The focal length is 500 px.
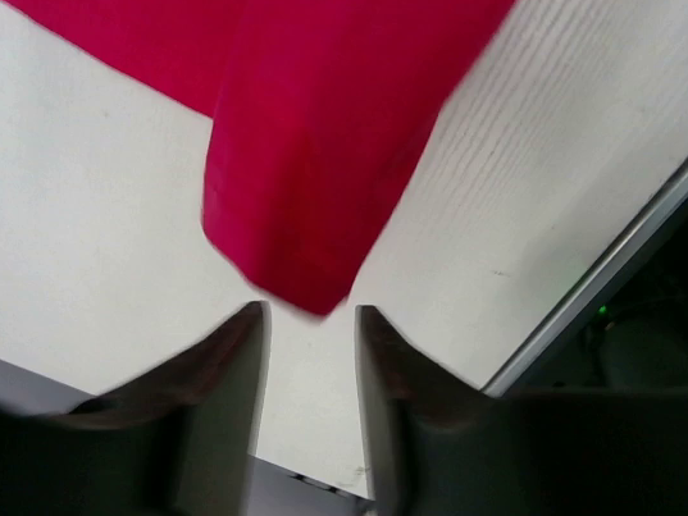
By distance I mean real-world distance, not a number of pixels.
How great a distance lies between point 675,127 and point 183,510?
0.217 m

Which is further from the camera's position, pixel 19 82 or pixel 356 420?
pixel 356 420

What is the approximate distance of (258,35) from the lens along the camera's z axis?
0.618 feet

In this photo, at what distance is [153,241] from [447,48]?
7.13 inches

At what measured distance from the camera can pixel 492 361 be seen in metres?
0.281

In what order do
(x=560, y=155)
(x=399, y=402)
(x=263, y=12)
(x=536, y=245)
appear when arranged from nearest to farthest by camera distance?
(x=399, y=402), (x=263, y=12), (x=560, y=155), (x=536, y=245)

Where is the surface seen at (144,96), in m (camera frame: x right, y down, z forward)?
(-0.091, -0.074, 0.225)

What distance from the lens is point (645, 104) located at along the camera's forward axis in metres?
0.194

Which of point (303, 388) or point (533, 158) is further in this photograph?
point (303, 388)

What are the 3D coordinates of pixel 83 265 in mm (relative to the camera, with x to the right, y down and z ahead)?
(-154, 5, 290)

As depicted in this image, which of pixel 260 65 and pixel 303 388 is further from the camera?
pixel 303 388

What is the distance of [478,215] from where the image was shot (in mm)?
232

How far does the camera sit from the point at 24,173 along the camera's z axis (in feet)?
0.852

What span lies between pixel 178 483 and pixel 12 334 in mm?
341

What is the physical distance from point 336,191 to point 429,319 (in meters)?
0.097

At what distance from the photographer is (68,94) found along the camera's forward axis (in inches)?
9.06

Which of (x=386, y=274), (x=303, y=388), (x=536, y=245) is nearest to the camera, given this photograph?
(x=536, y=245)

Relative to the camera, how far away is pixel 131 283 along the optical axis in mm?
292

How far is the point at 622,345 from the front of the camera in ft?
0.761

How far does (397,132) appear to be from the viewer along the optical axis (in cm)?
20.0

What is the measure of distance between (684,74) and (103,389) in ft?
1.256

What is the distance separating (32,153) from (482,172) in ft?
0.734

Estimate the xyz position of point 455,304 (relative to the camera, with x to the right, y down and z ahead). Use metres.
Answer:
(0.058, 0.024, 0.263)
